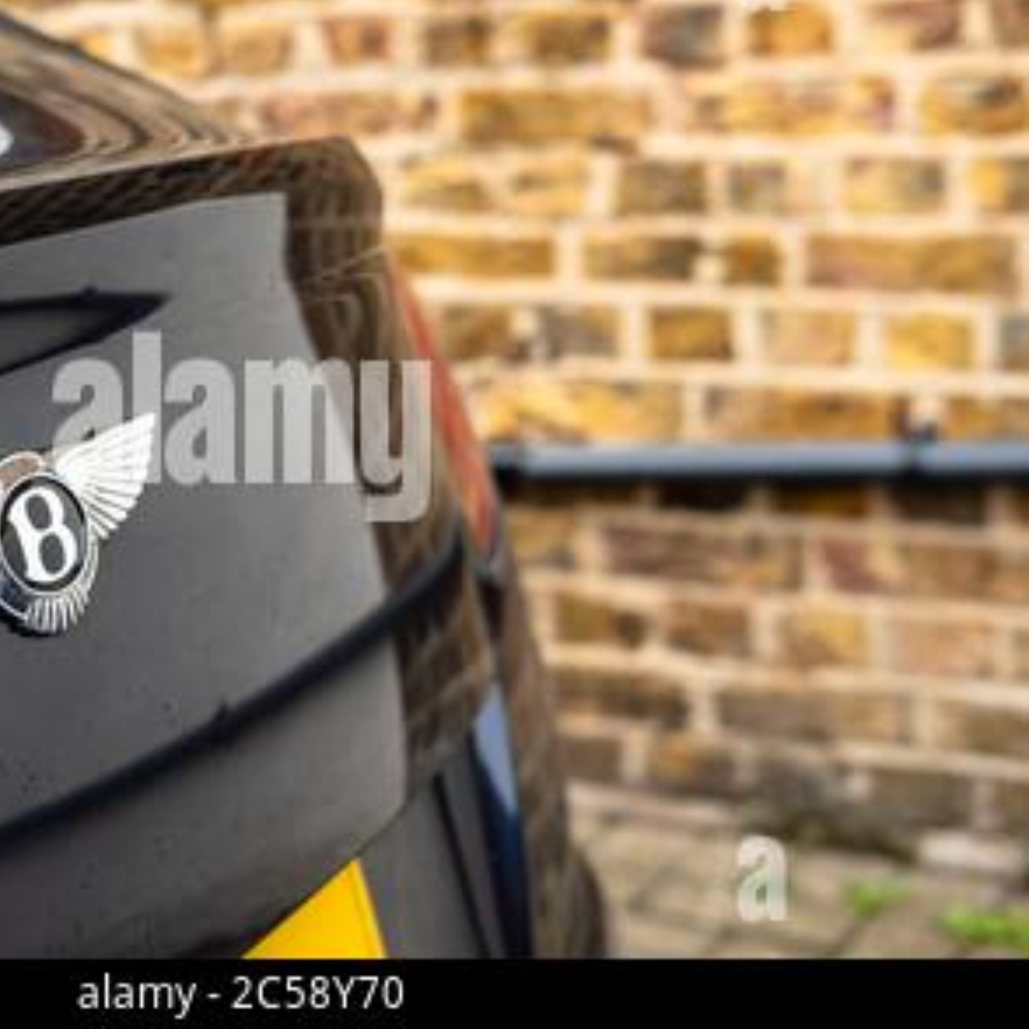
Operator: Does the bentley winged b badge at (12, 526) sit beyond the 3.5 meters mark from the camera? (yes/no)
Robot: No.
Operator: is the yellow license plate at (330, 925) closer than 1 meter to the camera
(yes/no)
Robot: No.
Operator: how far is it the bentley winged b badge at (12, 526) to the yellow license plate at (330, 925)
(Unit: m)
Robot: Approximately 0.33 meters.
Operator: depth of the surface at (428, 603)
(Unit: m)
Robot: Approximately 2.16 meters.
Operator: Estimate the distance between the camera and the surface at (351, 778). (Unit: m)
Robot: Approximately 2.03 meters.
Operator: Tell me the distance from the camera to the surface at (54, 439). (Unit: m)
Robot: Approximately 1.86 meters.
